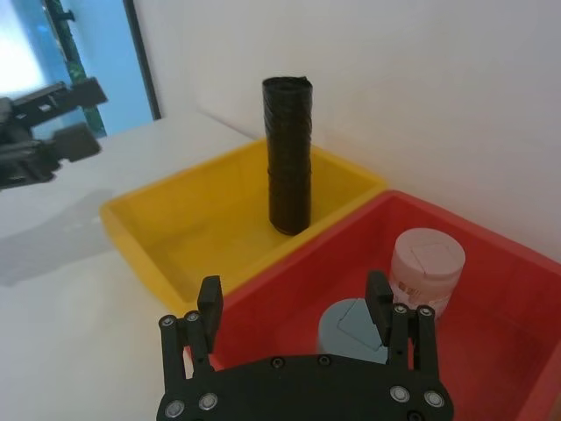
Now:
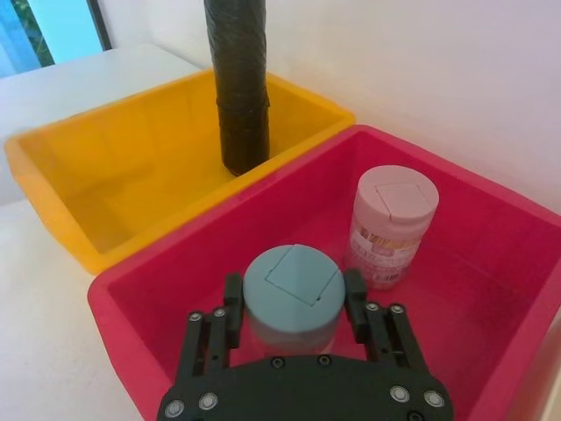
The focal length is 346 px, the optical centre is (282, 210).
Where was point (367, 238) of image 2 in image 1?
[405, 290]
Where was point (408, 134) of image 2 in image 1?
[434, 196]
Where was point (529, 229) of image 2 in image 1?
[549, 283]
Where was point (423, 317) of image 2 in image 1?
[458, 363]
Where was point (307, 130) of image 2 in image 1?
[344, 193]
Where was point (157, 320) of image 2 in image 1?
[226, 361]
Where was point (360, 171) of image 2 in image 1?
[394, 232]
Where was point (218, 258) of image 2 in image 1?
[276, 307]
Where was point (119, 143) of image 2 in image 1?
[183, 205]
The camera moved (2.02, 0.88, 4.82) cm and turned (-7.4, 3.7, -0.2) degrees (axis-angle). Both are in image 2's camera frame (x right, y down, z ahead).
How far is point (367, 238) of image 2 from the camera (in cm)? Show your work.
Match in image 1: (405, 290)
Lens distortion: small
Corrected for the turn = (405, 290) rotated by (7.4, -3.7, 0.2) degrees = (378, 243)
Parallax in x = 378 - 367 = 11 px
Pixels from centre = 378 - 282 = 96 px
Depth = (focal length * move right - pixels from centre * move ahead) / parallax = (346 * 2.02 - 96 * 4.82) / 11 = (698.92 - 462.72) / 11 = 236.2 / 11 = 21.5 cm
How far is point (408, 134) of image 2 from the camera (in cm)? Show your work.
Match in image 1: (434, 196)
Lens distortion: small
Corrected for the turn = (434, 196) rotated by (7.4, -3.7, 0.2) degrees = (410, 152)
Parallax in y = 152 - 134 = 18 px
Pixels from centre = 152 - 210 = -58 px
Depth = (focal length * move down - pixels from centre * move ahead) / parallax = (346 * 0.88 - (-58) * 4.82) / 18 = (304.48 - (-279.56)) / 18 = 584.04 / 18 = 32.4 cm
